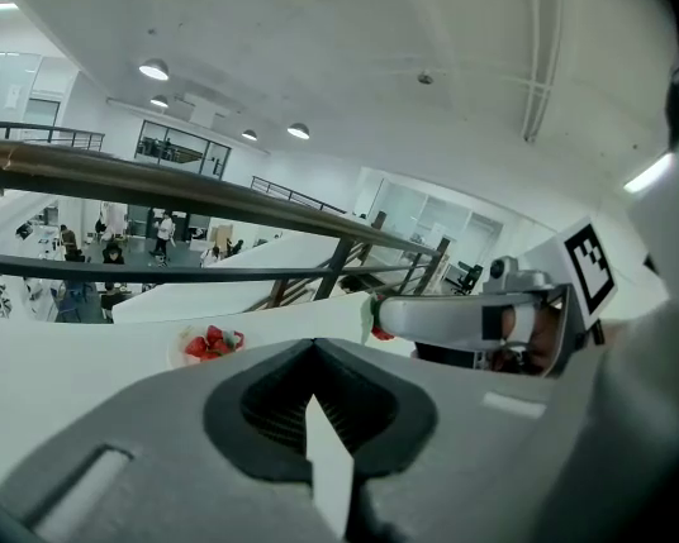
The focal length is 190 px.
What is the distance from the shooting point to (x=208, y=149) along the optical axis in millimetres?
4933

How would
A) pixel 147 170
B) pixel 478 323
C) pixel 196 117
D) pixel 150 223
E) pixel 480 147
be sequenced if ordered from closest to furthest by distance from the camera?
pixel 478 323, pixel 147 170, pixel 480 147, pixel 196 117, pixel 150 223

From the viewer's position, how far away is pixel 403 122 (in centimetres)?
329.3

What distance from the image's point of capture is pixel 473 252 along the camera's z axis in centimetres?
531.9

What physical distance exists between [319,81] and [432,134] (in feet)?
8.700

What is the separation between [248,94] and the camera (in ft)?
11.836

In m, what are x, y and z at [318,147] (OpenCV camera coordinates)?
(-0.511, -3.429, 4.606)

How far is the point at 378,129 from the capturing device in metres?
3.625

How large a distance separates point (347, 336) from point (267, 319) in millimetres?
216

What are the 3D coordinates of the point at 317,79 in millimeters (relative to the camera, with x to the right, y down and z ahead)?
(-342, -4076, 2873)

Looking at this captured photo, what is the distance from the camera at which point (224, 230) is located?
274.60 inches

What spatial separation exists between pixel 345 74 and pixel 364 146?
5.365 ft

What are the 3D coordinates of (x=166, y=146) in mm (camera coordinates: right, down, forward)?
(-5535, -3974, 3879)

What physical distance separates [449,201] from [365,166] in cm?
255.4

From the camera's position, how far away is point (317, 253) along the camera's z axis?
3.048 metres

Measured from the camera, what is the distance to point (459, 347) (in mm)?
103

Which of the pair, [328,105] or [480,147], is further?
[328,105]

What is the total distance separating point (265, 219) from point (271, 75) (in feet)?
16.665

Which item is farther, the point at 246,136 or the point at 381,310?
the point at 246,136

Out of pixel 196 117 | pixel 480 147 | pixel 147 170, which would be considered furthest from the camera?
pixel 196 117

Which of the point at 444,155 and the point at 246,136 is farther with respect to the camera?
the point at 246,136

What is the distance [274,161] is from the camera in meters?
5.822

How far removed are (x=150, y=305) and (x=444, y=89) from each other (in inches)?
205.38
